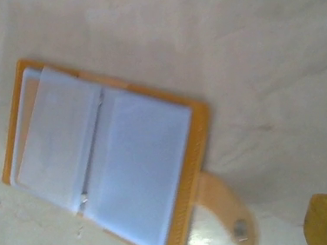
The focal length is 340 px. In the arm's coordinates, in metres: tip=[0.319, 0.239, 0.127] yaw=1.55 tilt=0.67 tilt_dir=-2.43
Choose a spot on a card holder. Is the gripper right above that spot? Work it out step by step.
Card holder: pixel (102, 168)
Spot straight below the gripper: (240, 151)
Gap right in the image: about -0.091 m
Gap up in the image: about -0.017 m
Image right, in the arm's axes = (cos(yaw), sin(yaw)) = (cos(1.55), sin(1.55)) = (0.021, 1.000)
Image up, in the arm's axes = (-sin(yaw), cos(yaw)) = (-1.000, 0.021)
Move = gap right * image right + gap up * image up = -0.091 * (0.021, 1.000) + (-0.017) * (-1.000, 0.021) = (0.015, -0.091) m
New position = tip + move = (0.319, 0.239) + (0.015, -0.091) = (0.334, 0.148) m
Distance to move = sqrt(0.015^2 + (-0.091)^2) = 0.092 m
Lined up (within 0.02 m)? 0.092 >= 0.02, so no
